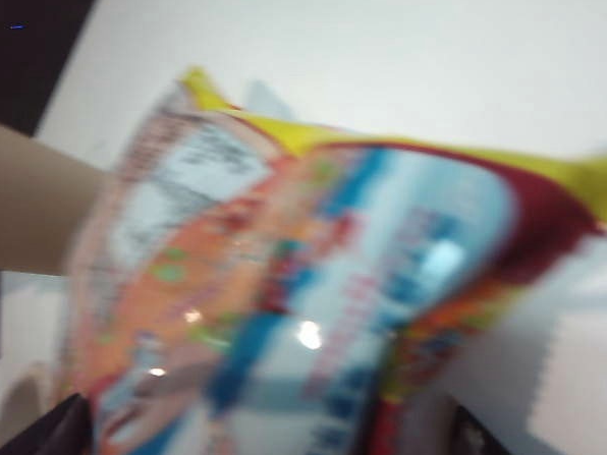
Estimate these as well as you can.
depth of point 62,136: 533 mm
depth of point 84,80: 537 mm
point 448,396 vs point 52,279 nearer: Point 448,396
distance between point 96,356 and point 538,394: 95 mm
